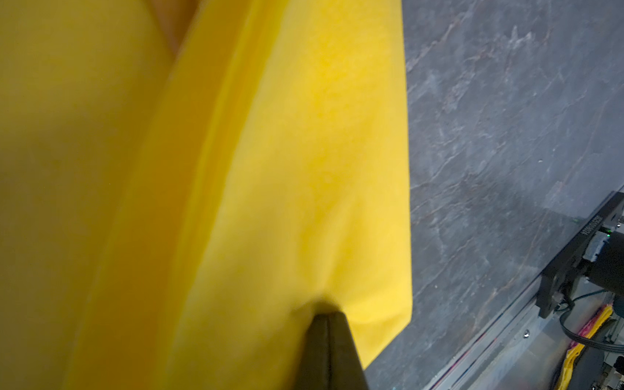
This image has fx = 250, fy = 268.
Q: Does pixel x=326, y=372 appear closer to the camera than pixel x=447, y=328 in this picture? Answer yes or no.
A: Yes
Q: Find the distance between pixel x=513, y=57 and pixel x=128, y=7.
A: ~14.4 cm
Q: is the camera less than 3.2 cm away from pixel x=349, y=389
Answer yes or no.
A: No
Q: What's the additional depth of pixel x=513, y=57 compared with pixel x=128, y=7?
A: ~6.2 cm
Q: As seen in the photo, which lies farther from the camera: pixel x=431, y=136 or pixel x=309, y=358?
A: Pixel x=431, y=136
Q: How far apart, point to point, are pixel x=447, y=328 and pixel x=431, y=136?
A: ~13.0 cm
